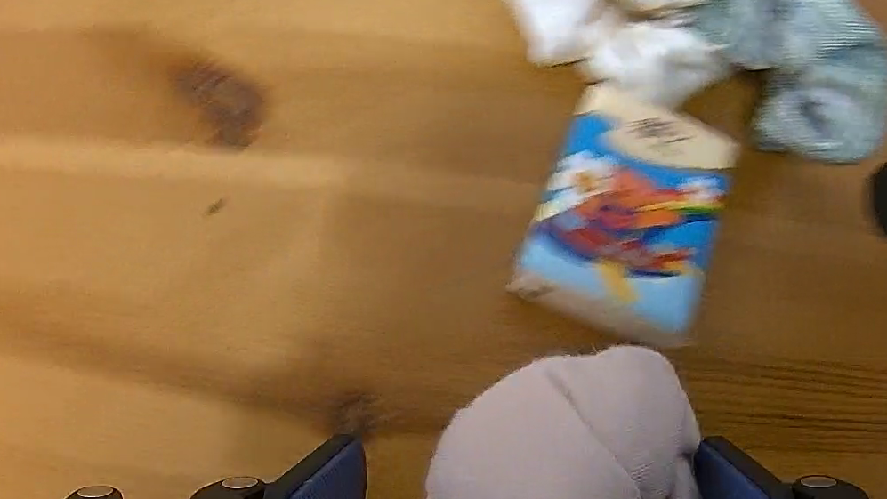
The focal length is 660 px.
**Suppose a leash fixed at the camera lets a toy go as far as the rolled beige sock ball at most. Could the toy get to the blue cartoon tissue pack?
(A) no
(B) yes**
(A) no

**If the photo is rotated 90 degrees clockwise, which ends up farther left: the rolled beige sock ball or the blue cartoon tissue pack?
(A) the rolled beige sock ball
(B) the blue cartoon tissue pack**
(A) the rolled beige sock ball

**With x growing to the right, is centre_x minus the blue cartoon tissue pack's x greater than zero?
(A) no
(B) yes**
(A) no

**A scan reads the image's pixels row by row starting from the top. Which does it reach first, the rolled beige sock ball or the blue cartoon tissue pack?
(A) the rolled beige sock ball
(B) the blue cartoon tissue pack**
(B) the blue cartoon tissue pack

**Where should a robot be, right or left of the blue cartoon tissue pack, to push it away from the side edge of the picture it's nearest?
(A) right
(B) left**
(A) right

